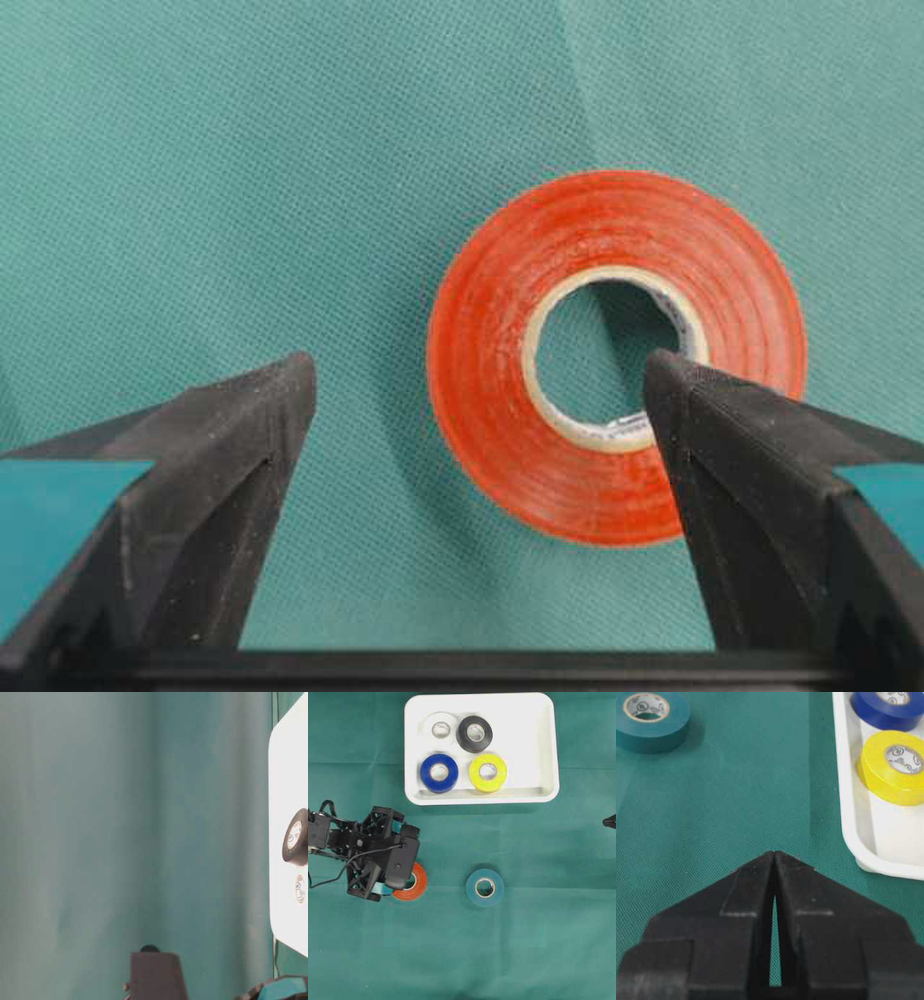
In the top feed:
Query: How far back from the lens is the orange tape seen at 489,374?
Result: About 180 mm
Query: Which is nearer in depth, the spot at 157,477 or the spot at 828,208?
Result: The spot at 157,477
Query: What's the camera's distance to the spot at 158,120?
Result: About 201 mm
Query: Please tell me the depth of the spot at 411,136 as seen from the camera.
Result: About 198 mm
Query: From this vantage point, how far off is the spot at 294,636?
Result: About 203 mm
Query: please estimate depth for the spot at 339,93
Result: About 199 mm
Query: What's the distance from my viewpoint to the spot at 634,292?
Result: About 197 mm
